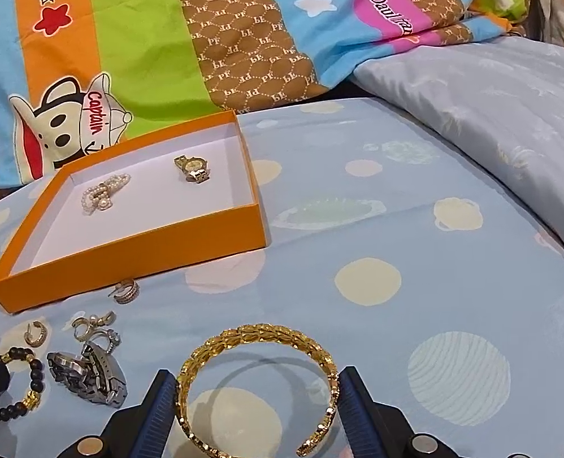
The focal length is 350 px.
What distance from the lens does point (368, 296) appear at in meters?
0.17

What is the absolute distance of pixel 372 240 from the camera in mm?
206

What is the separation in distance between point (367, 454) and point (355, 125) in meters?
0.33

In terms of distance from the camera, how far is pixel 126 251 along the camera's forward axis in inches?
7.74

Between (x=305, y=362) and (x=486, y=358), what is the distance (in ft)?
0.28

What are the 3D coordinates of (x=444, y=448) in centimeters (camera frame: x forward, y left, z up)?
(6.6, -4.1, -5.1)

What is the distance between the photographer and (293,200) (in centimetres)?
25.3

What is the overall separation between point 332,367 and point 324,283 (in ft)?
0.23

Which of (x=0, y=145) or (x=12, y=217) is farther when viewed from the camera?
(x=0, y=145)

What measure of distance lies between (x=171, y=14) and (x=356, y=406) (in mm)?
576

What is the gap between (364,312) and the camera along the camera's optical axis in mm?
166

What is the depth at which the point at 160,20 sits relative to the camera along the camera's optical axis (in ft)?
1.51

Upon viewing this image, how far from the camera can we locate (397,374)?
0.14 metres

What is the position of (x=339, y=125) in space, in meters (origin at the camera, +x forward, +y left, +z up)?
(0.358, -0.061, 0.111)

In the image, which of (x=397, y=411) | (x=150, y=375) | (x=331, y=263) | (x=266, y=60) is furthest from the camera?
(x=266, y=60)

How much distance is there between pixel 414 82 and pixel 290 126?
15.0cm

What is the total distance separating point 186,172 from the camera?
0.31 meters

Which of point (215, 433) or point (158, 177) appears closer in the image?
point (215, 433)

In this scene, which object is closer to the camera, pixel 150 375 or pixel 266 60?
pixel 150 375

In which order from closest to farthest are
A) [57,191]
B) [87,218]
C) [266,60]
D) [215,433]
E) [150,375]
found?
[215,433]
[150,375]
[87,218]
[57,191]
[266,60]

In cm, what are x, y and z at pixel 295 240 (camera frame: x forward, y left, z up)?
(21.7, -0.9, -0.7)

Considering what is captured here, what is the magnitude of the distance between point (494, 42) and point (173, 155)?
0.68 m

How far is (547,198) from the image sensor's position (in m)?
0.18
